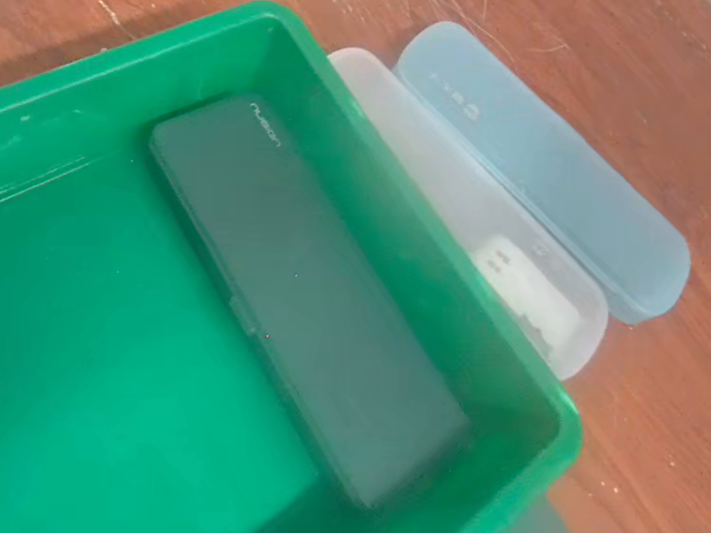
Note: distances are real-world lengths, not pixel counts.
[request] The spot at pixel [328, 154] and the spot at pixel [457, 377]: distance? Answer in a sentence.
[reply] The vector from the spot at pixel [328, 154] to the spot at pixel [457, 377] has a length of 0.121 meters.
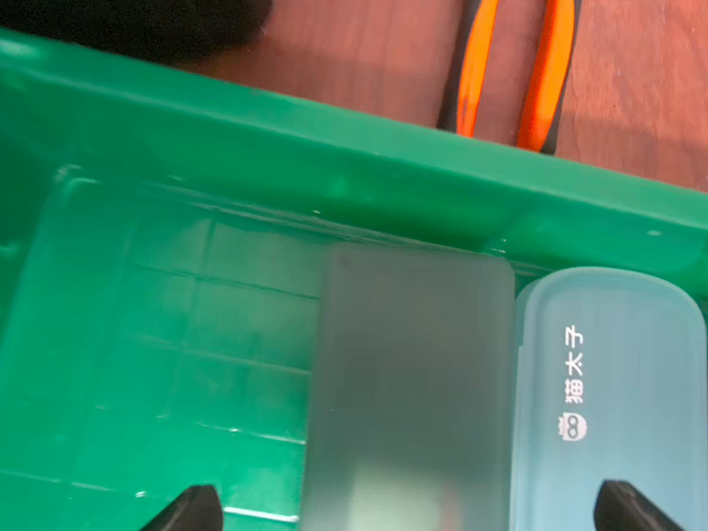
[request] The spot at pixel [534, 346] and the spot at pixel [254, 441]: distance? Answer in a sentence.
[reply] The vector from the spot at pixel [534, 346] to the spot at pixel [254, 441] has a length of 0.108 meters.
